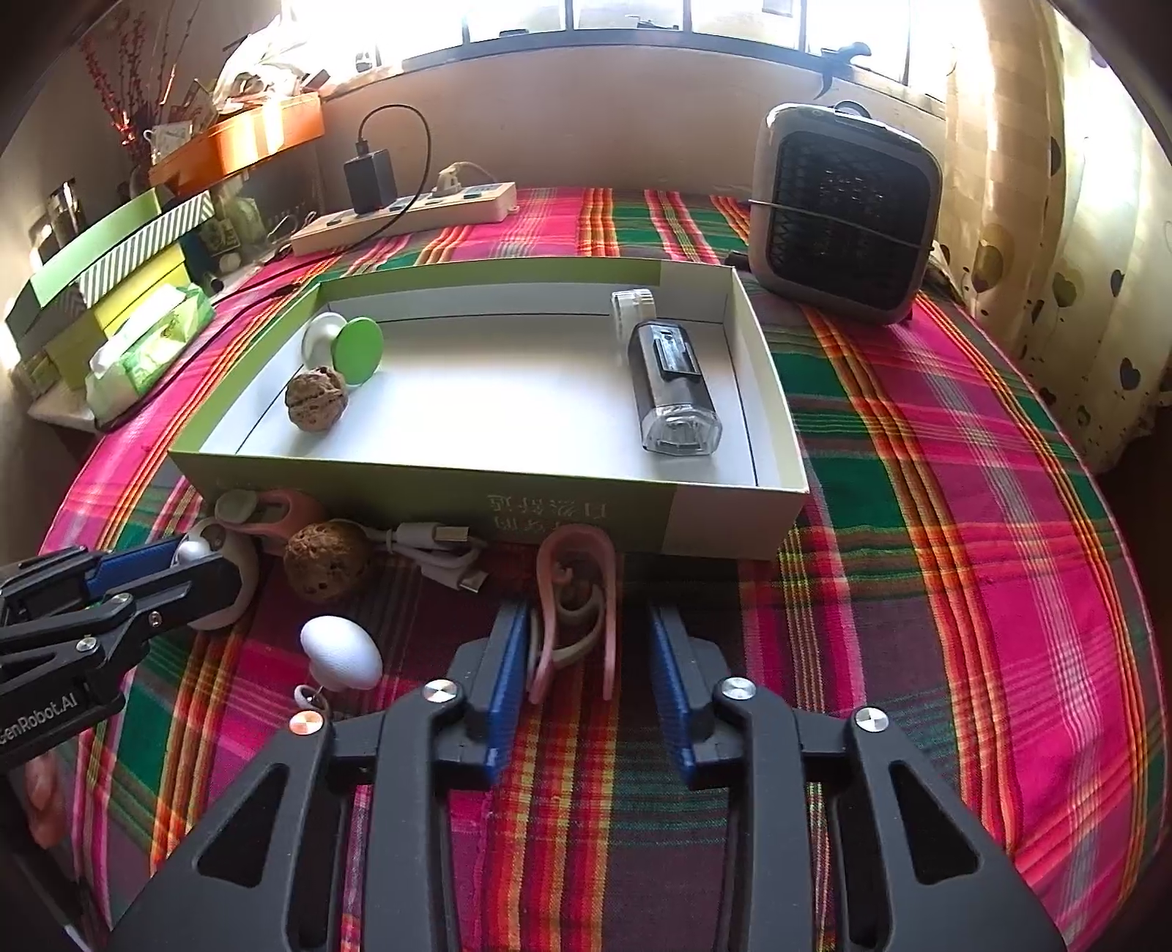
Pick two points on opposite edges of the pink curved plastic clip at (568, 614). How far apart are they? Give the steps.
Actual size ≈ 2.0 cm
Edge pixels: (540, 613), (615, 617)
Apparent size = sqrt((615 - 540)^2 + (617 - 613)^2) = 75 px
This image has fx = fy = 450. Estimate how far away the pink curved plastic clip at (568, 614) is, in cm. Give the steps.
Distance = focal length * actual size / apparent size = 450 * 2.0 / 75 = 12.0 cm
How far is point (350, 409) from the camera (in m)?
0.189
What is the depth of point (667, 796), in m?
0.094
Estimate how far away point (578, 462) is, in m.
0.164
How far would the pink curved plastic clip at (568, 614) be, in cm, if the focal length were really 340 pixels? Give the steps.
Distance = focal length * actual size / apparent size = 340 * 2.0 / 75 = 9.1 cm
